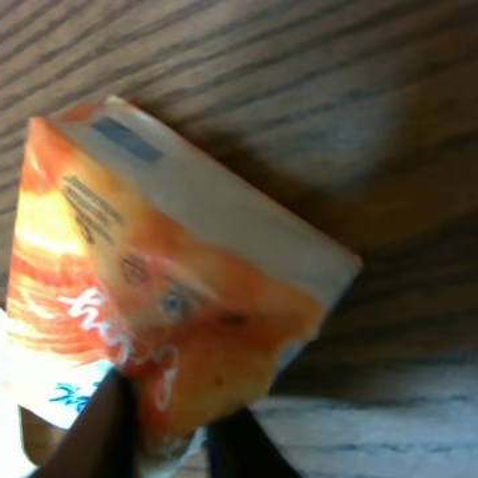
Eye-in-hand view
(1) What's the orange-and-yellow crinkly plastic snack packet's width? Measure in metres.
Solution: I'd put it at 0.05 meters.
(2) depth of the orange-and-yellow crinkly plastic snack packet
Measure in metres.
Solution: Somewhere near 0.07 meters.
